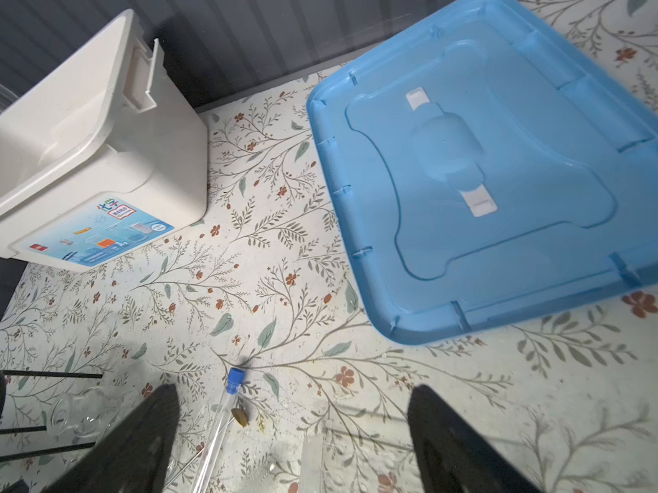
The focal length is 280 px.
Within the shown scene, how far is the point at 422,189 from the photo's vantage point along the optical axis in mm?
289

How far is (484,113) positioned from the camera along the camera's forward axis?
0.297 metres

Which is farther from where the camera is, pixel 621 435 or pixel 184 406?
pixel 184 406

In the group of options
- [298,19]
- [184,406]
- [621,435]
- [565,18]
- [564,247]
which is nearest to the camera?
[621,435]

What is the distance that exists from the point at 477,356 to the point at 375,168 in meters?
0.190

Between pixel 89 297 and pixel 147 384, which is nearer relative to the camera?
pixel 147 384

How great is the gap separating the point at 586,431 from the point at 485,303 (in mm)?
85

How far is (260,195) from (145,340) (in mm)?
232

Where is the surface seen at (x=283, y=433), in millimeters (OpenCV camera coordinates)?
(-42, 157, 252)

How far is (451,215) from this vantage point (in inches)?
10.66

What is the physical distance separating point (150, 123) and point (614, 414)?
0.454 meters

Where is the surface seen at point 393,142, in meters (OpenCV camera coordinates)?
(0.068, -0.108, 0.320)

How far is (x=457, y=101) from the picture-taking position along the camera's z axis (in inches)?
12.30

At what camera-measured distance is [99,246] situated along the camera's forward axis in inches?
14.50

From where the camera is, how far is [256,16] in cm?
39.1

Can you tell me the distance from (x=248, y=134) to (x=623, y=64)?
40.6 cm

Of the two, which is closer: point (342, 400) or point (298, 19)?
point (342, 400)

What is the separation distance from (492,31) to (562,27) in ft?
0.195

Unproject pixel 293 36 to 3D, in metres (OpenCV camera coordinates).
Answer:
(-0.056, -0.299, 0.417)

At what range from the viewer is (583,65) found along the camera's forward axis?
0.274 meters

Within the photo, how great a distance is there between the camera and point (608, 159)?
249 millimetres

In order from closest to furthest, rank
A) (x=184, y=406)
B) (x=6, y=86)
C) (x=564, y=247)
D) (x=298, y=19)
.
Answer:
(x=564, y=247)
(x=184, y=406)
(x=298, y=19)
(x=6, y=86)

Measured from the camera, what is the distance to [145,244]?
39.8 centimetres
